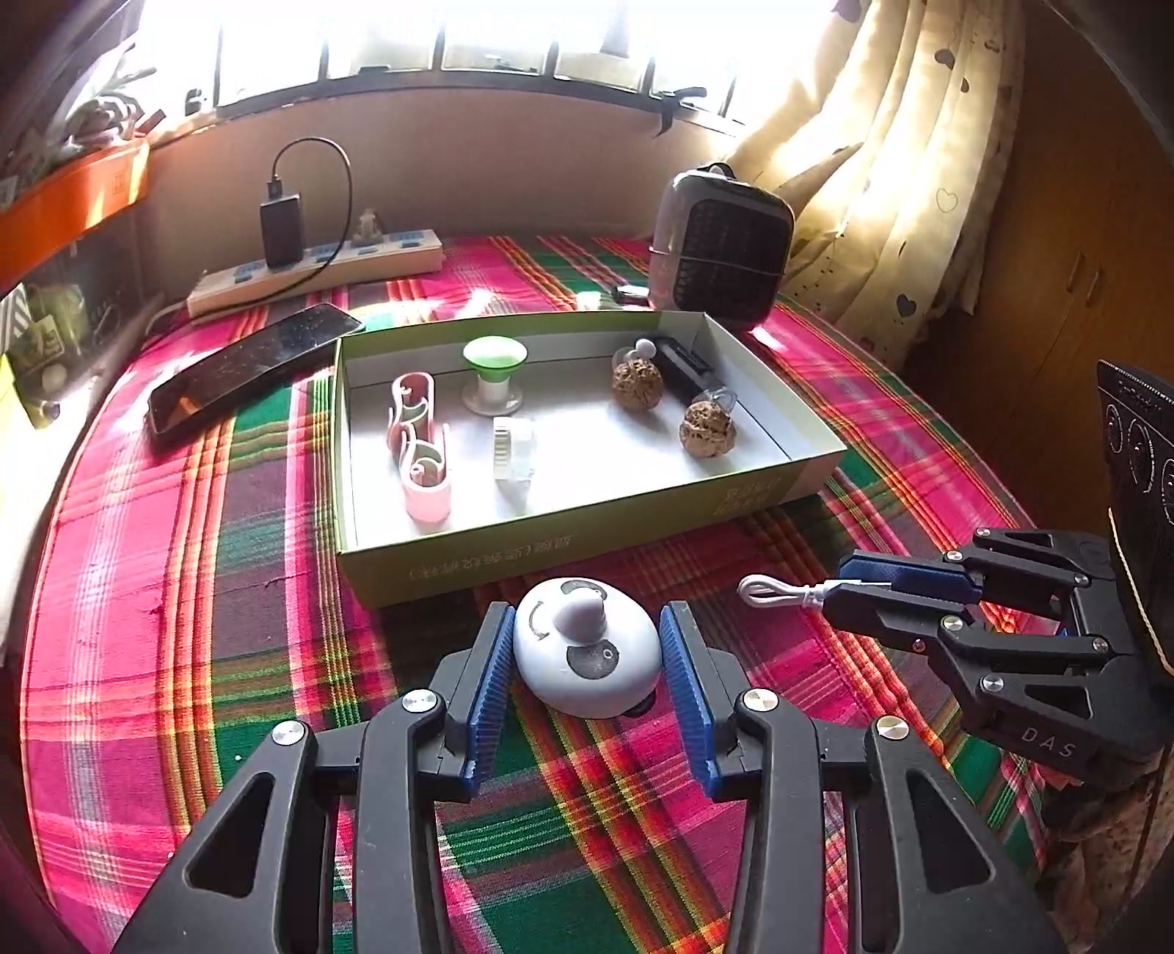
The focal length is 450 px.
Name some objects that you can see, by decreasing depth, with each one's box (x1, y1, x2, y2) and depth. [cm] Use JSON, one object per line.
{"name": "black smartphone", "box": [612, 285, 649, 307], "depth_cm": 37.2}
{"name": "white power strip", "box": [186, 230, 444, 318], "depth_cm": 34.2}
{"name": "black speaker", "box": [649, 163, 795, 329], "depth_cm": 30.3}
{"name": "black power adapter", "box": [260, 175, 305, 269], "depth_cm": 27.4}
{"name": "green cardboard box", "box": [331, 310, 845, 608], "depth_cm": 21.6}
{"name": "black smartphone", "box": [147, 304, 362, 446], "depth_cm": 20.0}
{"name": "pink plastic clip", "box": [387, 372, 451, 523], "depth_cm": 19.2}

